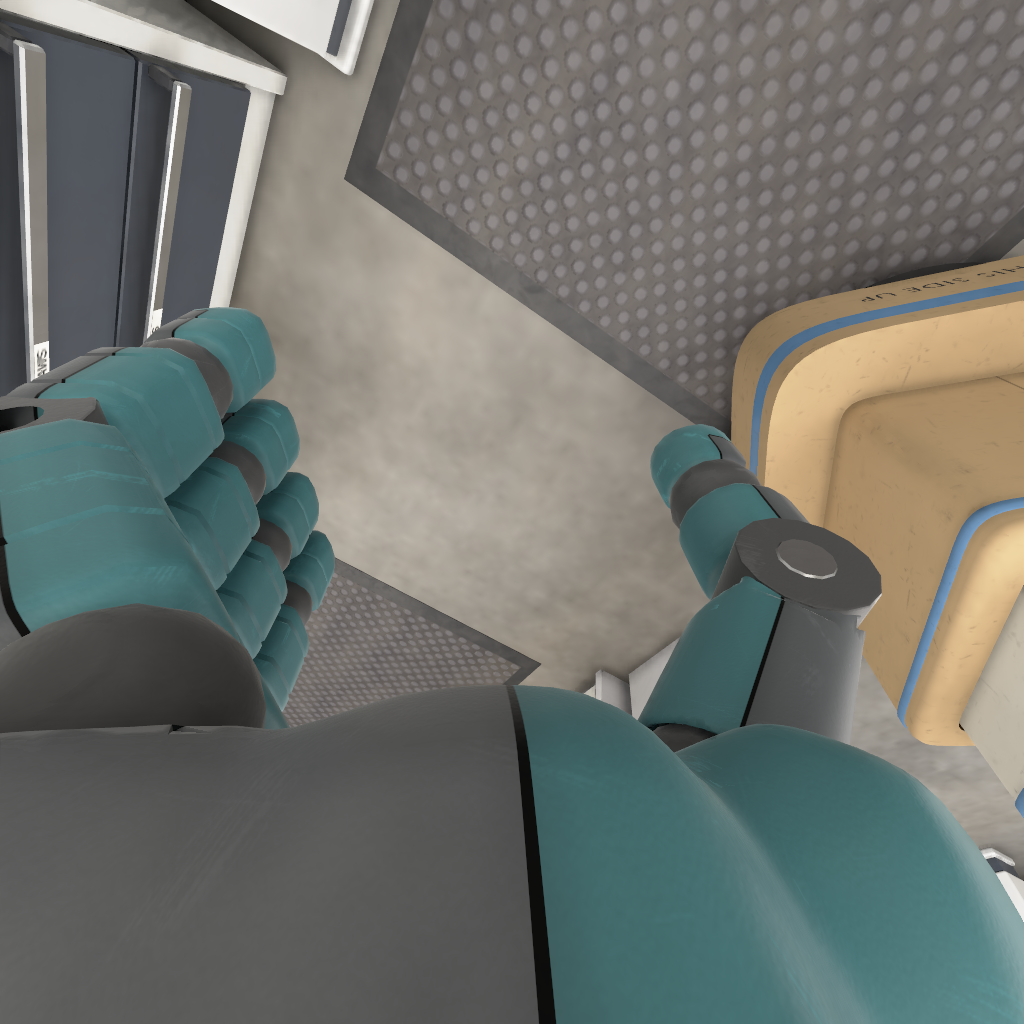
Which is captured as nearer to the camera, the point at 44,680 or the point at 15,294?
the point at 44,680

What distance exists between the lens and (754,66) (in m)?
0.586

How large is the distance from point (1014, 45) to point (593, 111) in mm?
482

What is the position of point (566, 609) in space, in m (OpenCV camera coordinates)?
(0.135, 0.241, 1.169)

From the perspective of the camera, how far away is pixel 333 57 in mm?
623

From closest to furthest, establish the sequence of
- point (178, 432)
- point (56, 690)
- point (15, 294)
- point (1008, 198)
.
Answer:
point (56, 690)
point (178, 432)
point (15, 294)
point (1008, 198)

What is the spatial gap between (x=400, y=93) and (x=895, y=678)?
3.243 feet

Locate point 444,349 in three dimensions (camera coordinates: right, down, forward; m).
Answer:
(-0.121, -0.290, 0.844)

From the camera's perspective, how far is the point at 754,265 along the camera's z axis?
0.703 m

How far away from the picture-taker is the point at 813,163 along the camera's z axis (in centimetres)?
63.0

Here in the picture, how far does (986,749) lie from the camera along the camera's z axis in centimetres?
48.5

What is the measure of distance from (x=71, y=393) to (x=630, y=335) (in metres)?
0.796

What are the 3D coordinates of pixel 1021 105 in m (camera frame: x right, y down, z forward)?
(0.620, -0.495, 0.575)

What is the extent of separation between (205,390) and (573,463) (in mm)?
854

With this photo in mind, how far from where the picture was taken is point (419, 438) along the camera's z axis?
0.952 meters

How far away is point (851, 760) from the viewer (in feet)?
0.157

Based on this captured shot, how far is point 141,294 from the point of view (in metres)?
0.619

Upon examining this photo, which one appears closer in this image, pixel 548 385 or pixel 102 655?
pixel 102 655

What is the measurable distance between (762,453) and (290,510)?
680 mm

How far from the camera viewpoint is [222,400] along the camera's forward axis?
0.120 m

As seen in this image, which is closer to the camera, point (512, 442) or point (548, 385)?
point (548, 385)

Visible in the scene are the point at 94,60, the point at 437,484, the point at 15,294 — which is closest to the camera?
the point at 94,60

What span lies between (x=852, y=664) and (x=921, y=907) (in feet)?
0.219
